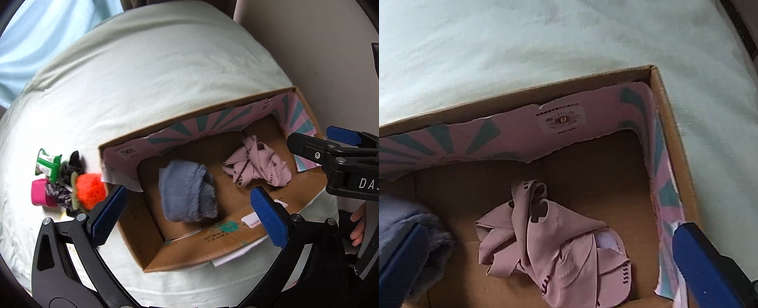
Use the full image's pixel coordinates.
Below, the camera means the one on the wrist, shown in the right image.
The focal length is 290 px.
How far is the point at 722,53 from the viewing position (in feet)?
0.748

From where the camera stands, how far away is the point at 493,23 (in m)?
0.276

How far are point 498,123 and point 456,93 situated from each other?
0.401ft

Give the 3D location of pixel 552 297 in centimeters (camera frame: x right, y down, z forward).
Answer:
(-1.0, 9.8, 18.0)

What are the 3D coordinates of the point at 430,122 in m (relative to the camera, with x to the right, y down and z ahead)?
(-0.084, -0.019, 0.161)

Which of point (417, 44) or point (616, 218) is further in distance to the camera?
point (417, 44)

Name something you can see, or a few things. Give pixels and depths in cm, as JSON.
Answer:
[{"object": "pink cloth", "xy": [558, 254], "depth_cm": 18.9}]

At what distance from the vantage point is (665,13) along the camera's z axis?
0.246 meters

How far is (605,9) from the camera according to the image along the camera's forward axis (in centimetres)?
25.8

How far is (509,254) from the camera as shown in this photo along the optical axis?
0.205m

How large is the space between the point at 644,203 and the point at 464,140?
13.9cm

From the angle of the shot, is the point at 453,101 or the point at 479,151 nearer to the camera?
the point at 479,151

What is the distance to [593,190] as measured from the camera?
0.221 meters

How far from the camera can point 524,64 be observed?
0.843 ft

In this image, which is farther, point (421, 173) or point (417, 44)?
point (417, 44)

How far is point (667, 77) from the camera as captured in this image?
9.17 inches

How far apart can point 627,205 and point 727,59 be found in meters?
0.161

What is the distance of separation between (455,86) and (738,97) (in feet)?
0.875
